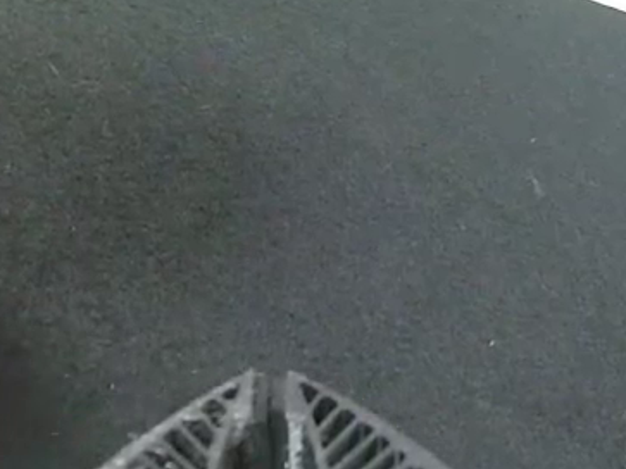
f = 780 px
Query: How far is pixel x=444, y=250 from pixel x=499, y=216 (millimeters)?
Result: roughly 34 millimetres
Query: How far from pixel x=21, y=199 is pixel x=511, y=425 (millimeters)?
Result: roughly 164 millimetres
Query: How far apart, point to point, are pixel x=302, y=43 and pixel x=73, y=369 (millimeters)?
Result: roughly 183 millimetres
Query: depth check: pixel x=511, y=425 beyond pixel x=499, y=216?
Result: no
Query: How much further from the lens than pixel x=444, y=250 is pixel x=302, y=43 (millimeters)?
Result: roughly 60 millimetres
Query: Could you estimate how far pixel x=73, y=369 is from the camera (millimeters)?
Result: roughly 209 millimetres
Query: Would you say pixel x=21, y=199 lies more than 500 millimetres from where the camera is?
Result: no
